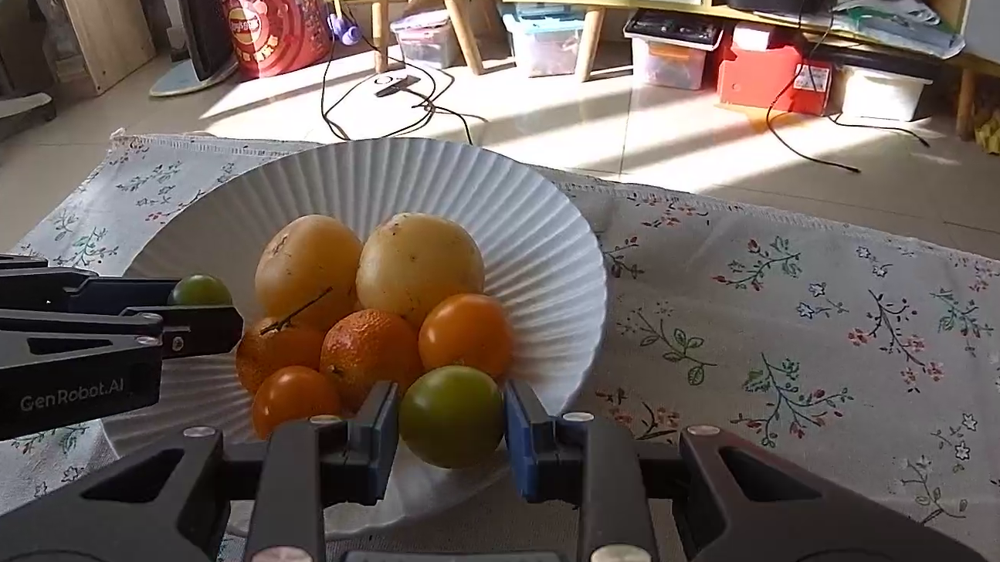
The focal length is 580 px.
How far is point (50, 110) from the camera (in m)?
1.398
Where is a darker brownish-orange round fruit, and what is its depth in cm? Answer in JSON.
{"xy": [371, 347], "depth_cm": 18.1}
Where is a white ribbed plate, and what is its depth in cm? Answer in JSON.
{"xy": [542, 253], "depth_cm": 22.4}
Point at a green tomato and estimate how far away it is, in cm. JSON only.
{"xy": [452, 424], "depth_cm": 13.5}
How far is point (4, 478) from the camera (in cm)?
18.8
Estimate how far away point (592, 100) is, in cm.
100.8
